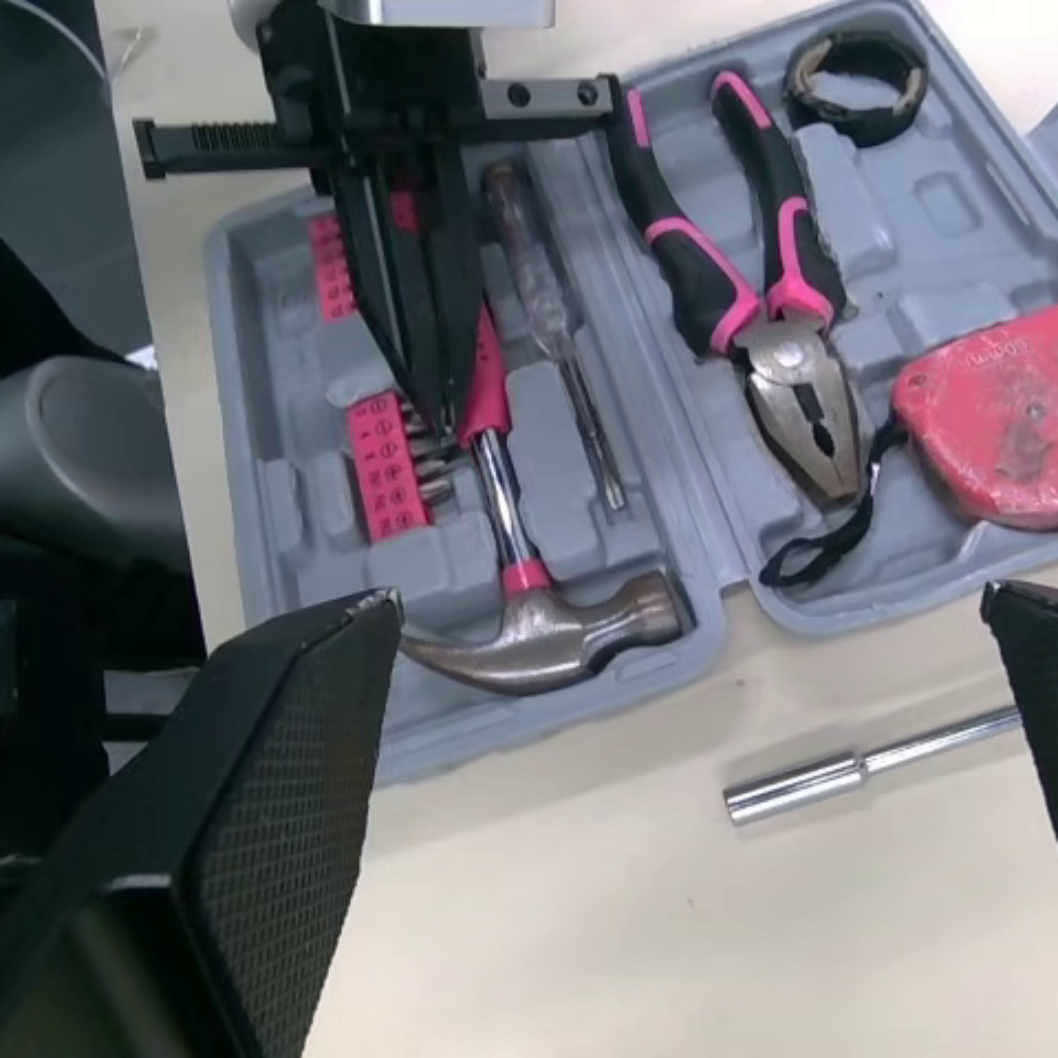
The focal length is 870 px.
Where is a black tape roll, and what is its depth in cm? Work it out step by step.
Pixel: (882, 56)
Endpoints: (789, 64), (920, 105)
Size in pixels = √((920 - 789)² + (105 - 64)²) = 137 px
Real size ≈ 4.3 cm
Depth = focal length × real size / size in pixels = 870 × 4.3 / 137 = 27.3 cm
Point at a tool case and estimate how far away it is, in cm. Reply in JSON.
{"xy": [962, 225], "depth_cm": 25.4}
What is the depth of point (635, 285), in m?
0.25
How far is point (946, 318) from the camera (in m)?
0.23
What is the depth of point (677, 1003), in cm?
20.4
